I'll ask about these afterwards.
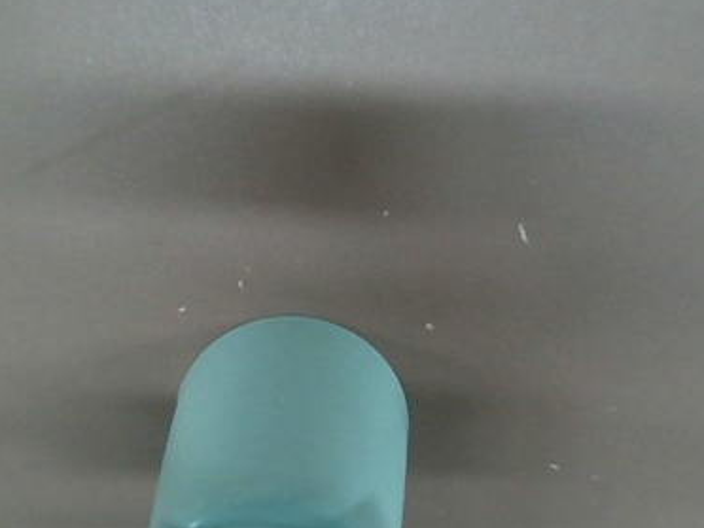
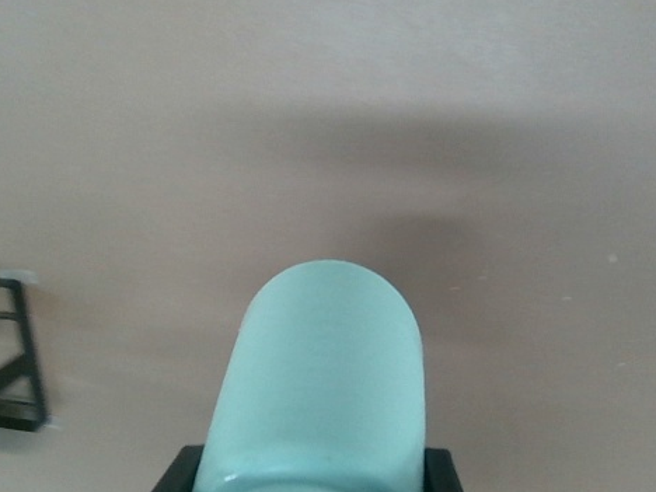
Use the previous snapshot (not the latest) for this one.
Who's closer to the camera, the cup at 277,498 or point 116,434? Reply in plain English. Should be the cup at 277,498.
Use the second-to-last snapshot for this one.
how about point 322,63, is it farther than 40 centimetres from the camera no
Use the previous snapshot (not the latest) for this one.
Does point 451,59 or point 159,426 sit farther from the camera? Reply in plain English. Point 159,426, it's more distant.
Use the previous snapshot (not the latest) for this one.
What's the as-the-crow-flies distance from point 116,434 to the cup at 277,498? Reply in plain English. Estimated: 10.4 centimetres.
